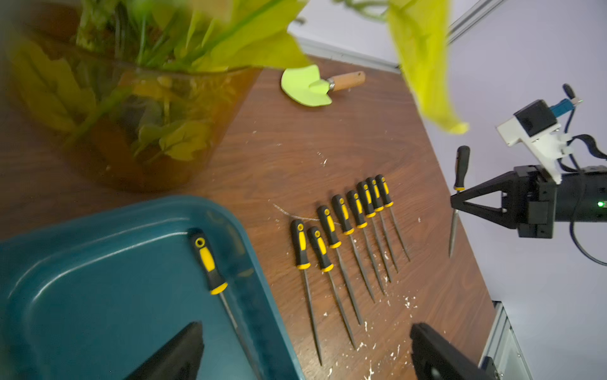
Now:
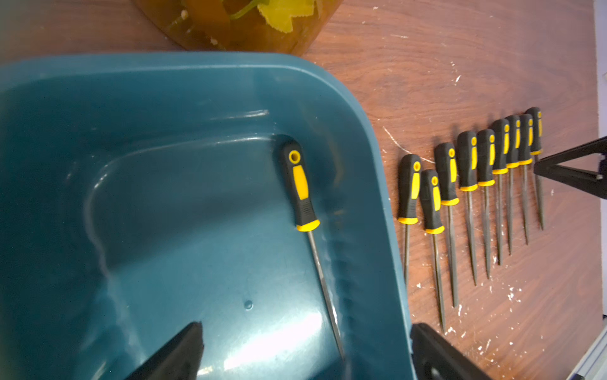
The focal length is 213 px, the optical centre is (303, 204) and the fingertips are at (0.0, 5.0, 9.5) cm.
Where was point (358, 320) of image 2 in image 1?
[274, 356]
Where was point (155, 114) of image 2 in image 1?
[87, 241]
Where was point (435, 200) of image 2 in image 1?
[321, 247]
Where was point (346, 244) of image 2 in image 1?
[251, 296]
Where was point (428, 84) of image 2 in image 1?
[303, 169]
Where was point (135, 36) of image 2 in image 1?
[70, 184]
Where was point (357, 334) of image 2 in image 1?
[276, 368]
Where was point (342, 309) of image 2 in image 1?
[257, 350]
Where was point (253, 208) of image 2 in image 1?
[173, 285]
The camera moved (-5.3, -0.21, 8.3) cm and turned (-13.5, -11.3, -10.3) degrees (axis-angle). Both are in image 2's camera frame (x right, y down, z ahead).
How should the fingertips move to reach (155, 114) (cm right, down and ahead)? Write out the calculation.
Same point in image 1: (87, 241)
Lens distortion: small, but non-square pixels can throw off triangulation
Estimated depth ~ 9.9 cm
Right of the camera ~ -6.9 cm
Down from the camera ~ -3.9 cm
Offset = (right, down, depth) - fingertips = (-6.9, -3.9, 9.9) - (0.0, 5.0, 9.5) = (-6.9, -8.9, 0.4) cm
Between the fingers? no
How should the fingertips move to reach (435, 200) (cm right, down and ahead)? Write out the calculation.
Same point in image 1: (321, 247)
Lens distortion: small
Corrected for the turn = (321, 247) rotated by (13.5, 11.3, 10.3) degrees = (360, 203)
Disparity in x = 360 - 435 = -75 px
Pixels from centre = 360 - 303 = 57 px
Depth = (focal length * move right - pixels from centre * move ahead) / disparity = (213 * (-5.3) - 57 * 8.3) / (-75) = (-1128.9 - 473.1) / (-75) = -1602 / (-75) = 21.4 cm
Right of the camera = (x - centre x) * depth / focal length = (435 - 303) * 21.4 / 213 = 13.3 cm
Down from the camera = (y - centre y) * depth / focal length = (200 - 204) * 21.4 / 213 = -0.4 cm
Offset = (right, down, depth) - fingertips = (13.3, -0.4, 21.4) - (0.0, 5.0, 9.5) = (13.3, -5.4, 11.9) cm
Between the fingers? no
